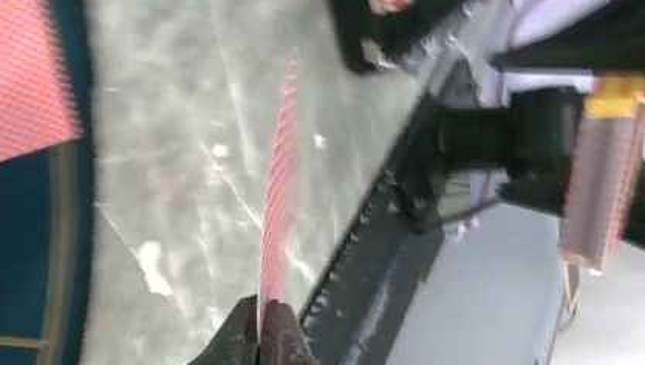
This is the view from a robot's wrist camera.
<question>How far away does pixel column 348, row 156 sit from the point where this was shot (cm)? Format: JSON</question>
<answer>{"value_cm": 51.3}</answer>
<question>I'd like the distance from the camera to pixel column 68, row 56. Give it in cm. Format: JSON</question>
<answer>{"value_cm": 29.7}</answer>
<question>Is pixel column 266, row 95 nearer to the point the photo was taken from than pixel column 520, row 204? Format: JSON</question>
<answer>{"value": false}</answer>
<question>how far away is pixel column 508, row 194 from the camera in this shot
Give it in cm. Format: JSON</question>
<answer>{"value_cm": 32.7}</answer>
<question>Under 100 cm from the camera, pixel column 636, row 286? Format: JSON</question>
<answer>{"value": false}</answer>
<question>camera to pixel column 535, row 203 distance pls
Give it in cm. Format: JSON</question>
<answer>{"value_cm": 32.0}</answer>
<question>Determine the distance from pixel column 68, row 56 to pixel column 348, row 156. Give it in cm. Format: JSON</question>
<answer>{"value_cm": 25.6}</answer>
